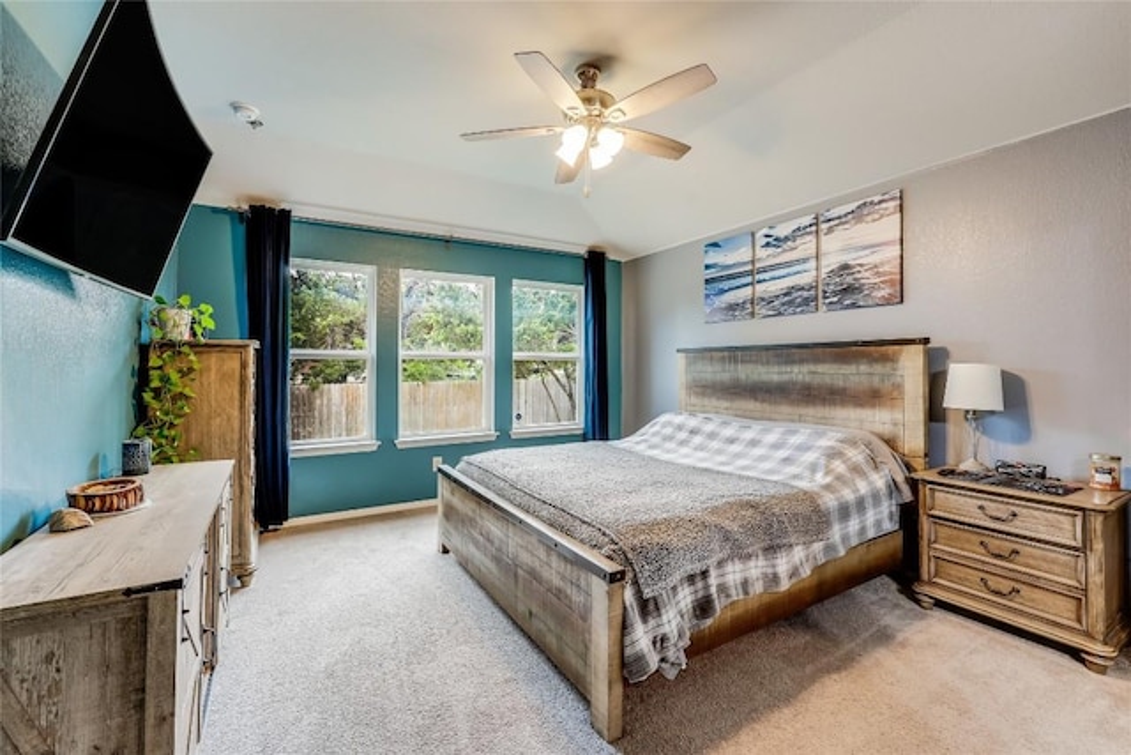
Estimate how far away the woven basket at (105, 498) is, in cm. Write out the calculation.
Edge pixels: (67, 501), (144, 491)
Actual span ≈ 24.7 cm
Span in the image = sqrt((144 - 67)^2 + (501 - 491)^2) = 78 px
Focal length ≈ 490 px
Depth = focal length * actual span / span in the image = 490 * 24.7 / 78 = 155.2 cm
